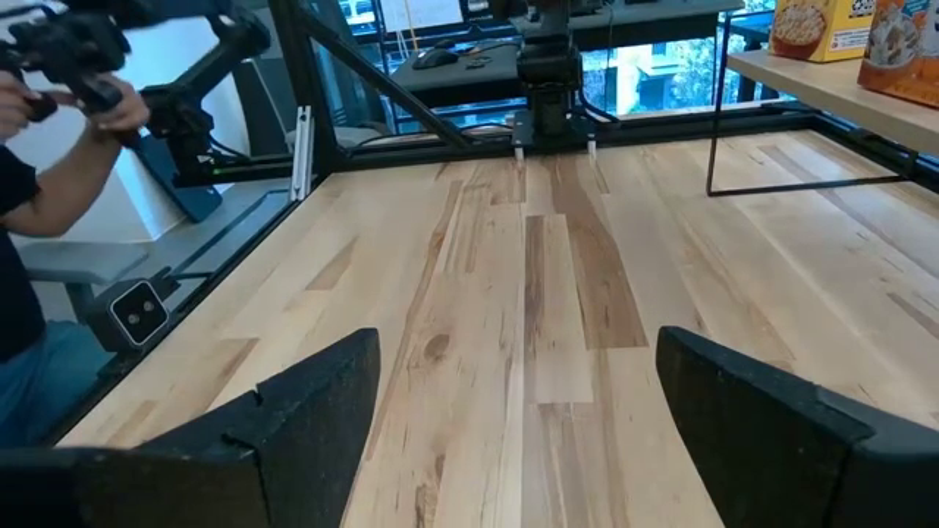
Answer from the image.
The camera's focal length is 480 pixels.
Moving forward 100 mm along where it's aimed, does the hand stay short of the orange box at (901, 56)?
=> yes
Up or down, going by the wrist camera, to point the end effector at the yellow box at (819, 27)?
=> up
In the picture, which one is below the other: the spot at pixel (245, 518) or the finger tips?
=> the spot at pixel (245, 518)
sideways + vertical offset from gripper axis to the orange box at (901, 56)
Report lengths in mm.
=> right by 224 mm, then up by 71 mm
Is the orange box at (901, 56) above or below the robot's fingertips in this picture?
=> above
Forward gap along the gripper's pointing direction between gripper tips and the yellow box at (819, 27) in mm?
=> approx. 311 mm
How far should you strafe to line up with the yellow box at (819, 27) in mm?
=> right by 252 mm
